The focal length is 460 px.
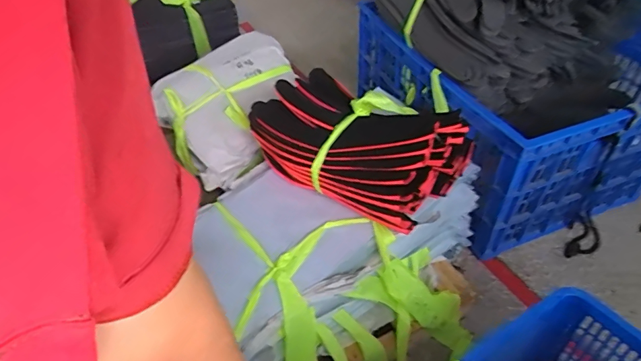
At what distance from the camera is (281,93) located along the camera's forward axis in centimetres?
108.2

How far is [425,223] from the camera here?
40.24 inches

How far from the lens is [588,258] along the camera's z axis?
126.7cm

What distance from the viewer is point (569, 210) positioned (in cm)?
131.1

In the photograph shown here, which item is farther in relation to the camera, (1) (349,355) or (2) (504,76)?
(2) (504,76)

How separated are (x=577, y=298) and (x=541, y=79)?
642 mm

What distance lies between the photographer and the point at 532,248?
1.283 m

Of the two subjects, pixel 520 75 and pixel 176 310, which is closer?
pixel 176 310

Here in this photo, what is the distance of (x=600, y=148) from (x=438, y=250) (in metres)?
0.476

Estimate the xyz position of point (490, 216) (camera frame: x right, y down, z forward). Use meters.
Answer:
(0.452, 0.096, 1.226)

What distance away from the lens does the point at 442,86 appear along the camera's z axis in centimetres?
116.9

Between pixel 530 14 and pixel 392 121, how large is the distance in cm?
47.0

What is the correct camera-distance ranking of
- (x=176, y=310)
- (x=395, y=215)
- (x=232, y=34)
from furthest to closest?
(x=232, y=34)
(x=395, y=215)
(x=176, y=310)

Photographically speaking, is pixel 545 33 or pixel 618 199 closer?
pixel 545 33

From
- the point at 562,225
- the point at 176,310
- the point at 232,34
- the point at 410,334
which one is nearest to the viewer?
the point at 176,310

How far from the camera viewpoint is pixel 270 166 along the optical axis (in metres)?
1.156

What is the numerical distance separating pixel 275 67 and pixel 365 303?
0.682 metres

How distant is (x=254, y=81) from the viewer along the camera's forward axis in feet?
4.163

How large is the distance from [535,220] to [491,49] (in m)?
0.492

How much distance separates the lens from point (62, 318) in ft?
0.474

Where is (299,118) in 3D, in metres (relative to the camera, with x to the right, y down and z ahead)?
(-0.048, -0.142, 1.062)

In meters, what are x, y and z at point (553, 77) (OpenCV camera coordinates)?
(0.660, -0.291, 1.309)

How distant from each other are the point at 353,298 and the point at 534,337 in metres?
0.361
